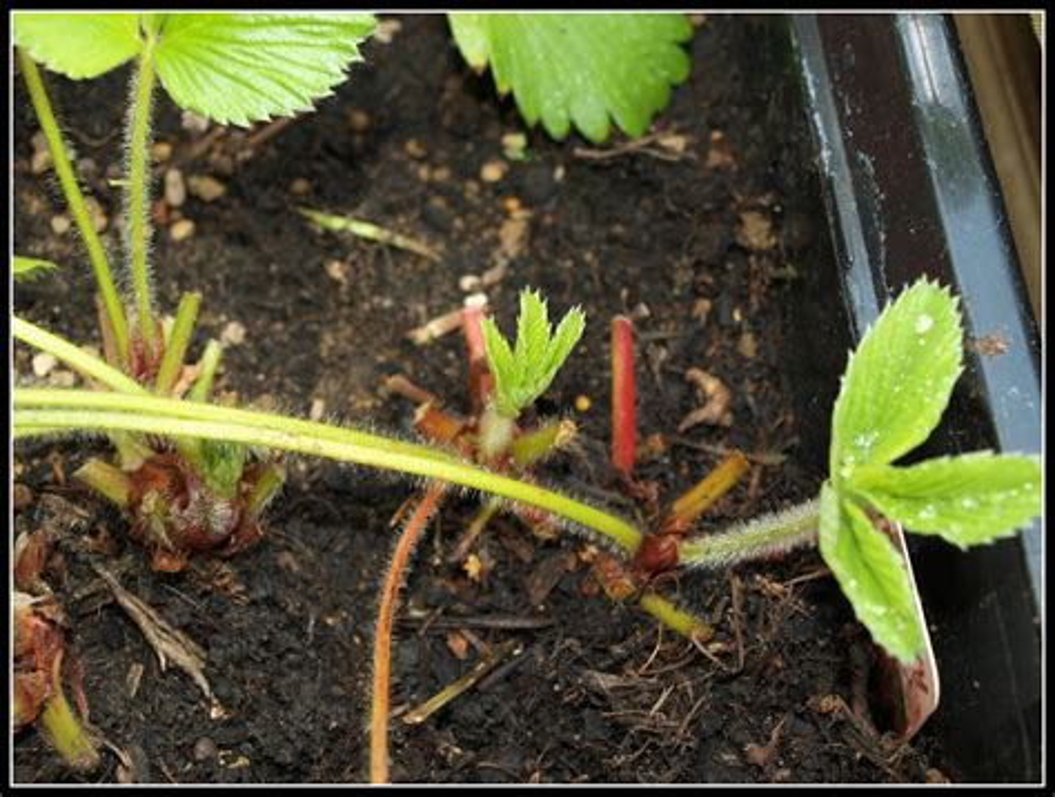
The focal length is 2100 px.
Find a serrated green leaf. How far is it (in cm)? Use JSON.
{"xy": [579, 65], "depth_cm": 43.8}
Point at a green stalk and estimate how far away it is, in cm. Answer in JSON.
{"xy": [290, 439], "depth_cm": 33.1}
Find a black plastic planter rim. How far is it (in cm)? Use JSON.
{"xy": [998, 401], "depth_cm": 34.1}
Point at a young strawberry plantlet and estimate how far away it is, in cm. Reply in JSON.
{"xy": [148, 343], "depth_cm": 38.3}
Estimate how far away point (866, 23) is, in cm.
39.2
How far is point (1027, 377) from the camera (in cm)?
34.3
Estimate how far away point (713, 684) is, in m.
0.368
